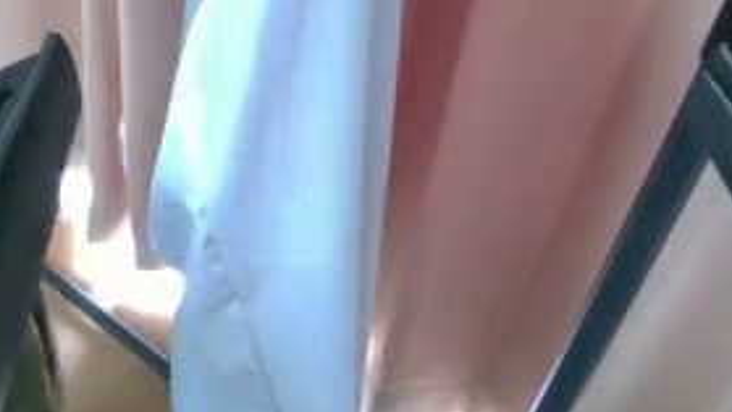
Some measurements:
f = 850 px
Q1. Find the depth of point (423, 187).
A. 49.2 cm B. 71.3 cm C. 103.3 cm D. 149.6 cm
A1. B.

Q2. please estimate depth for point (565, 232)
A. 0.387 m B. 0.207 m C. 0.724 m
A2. C.

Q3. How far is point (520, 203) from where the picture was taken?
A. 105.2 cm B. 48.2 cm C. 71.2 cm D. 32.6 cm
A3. C.

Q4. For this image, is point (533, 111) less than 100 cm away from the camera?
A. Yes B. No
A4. A.

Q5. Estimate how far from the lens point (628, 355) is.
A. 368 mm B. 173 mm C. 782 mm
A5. C.

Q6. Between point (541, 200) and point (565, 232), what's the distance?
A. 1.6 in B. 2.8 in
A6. A.

